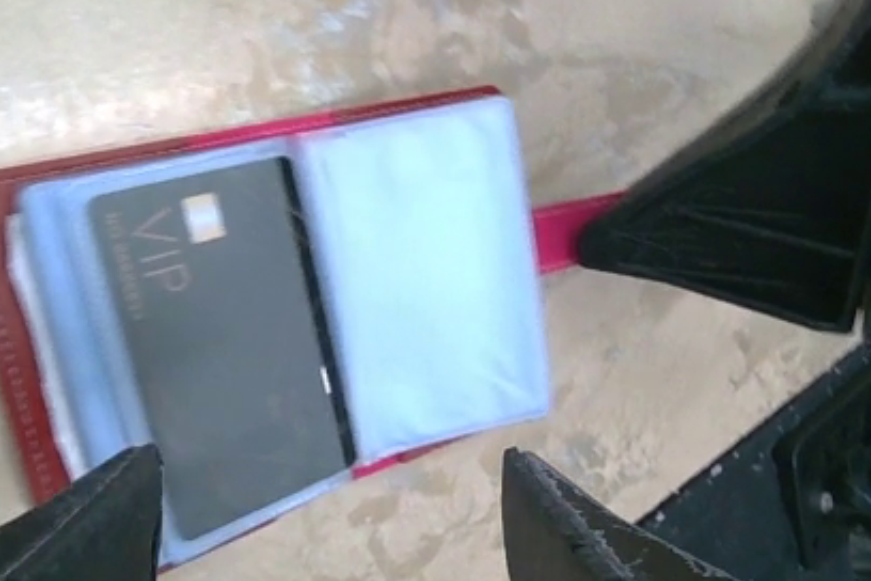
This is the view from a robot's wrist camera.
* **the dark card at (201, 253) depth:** 20 centimetres
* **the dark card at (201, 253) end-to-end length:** 8 centimetres
